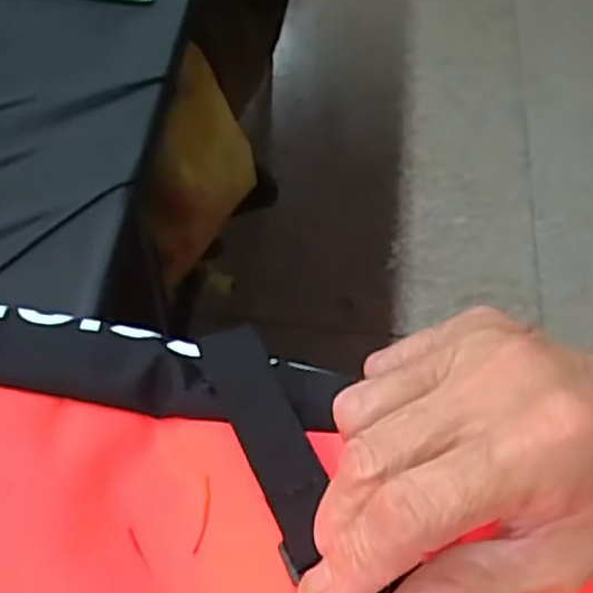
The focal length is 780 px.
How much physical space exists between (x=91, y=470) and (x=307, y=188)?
3.683 ft

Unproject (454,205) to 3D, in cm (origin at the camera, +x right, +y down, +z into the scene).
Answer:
(29.0, -16.3, 150.5)

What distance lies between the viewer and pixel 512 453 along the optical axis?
0.625 feet

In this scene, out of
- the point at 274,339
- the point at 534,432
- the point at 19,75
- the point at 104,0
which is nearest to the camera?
the point at 534,432

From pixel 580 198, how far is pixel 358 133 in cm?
43.1

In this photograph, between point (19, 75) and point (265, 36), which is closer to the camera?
point (19, 75)

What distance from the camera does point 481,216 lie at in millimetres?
1490

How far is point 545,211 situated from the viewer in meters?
1.49

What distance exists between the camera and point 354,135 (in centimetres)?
155.8

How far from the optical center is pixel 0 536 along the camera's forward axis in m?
0.29

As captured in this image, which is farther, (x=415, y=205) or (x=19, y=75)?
(x=415, y=205)

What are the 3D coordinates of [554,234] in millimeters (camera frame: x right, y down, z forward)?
(459, -105, 1458)

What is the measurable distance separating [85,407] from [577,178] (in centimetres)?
140.2

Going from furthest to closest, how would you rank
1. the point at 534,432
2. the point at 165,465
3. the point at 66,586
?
the point at 165,465 → the point at 66,586 → the point at 534,432

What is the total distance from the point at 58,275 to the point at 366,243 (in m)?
1.02

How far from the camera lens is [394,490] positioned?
194mm

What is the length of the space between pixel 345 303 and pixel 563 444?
1.13 metres

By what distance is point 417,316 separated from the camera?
1346 millimetres

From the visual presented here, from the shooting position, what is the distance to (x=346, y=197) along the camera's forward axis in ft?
4.72

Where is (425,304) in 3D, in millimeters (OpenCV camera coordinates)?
(218, 17, 1360)

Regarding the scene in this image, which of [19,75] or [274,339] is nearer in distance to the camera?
[19,75]

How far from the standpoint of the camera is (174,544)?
303mm

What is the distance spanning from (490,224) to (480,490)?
52.55 inches
